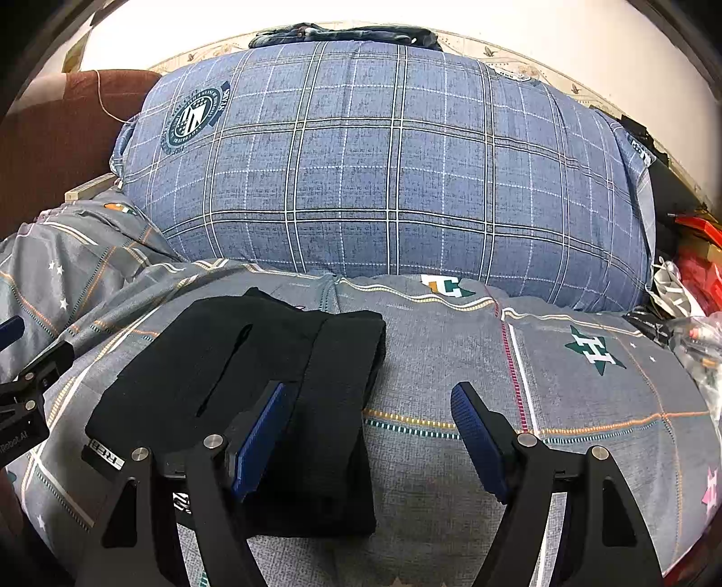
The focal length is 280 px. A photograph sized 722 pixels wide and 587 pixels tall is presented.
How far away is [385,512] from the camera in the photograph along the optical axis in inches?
5.12

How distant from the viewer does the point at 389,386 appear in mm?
220

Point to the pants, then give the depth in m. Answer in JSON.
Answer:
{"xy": [253, 384], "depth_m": 0.151}

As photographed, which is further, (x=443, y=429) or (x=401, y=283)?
(x=401, y=283)

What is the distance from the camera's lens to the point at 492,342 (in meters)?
0.27

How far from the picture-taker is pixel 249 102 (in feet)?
1.15

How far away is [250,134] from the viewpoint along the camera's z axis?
364mm

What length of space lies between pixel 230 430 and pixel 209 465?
18mm

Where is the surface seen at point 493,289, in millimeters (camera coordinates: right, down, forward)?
(200, -35, 411)

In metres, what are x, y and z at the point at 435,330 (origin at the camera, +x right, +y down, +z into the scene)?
(0.073, 0.021, 0.292)

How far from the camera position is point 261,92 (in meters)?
0.34

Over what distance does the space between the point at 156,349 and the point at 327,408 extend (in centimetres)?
14.1

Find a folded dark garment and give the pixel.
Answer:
[342, 33]

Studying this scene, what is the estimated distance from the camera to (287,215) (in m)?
0.40

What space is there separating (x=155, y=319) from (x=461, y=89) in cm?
57.5

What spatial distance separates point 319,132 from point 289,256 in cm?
21.0

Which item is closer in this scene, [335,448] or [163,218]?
[335,448]

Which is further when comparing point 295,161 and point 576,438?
point 295,161

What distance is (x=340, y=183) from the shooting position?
15.22 inches
